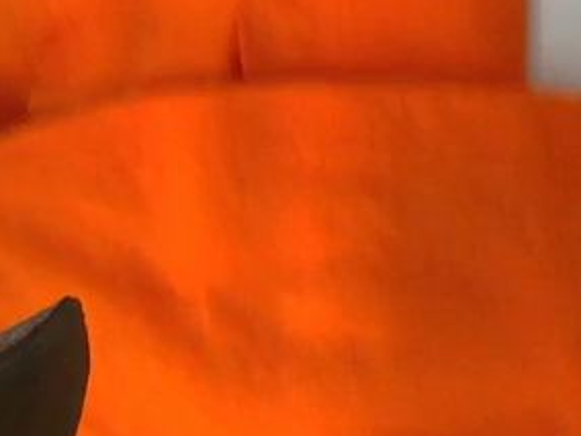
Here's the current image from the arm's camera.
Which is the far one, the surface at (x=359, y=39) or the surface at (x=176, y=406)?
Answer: surface at (x=176, y=406)
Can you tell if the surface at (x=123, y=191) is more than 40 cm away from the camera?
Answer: no
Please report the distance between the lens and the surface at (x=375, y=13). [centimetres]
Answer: 22.1
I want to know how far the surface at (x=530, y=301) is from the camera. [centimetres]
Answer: 20.3
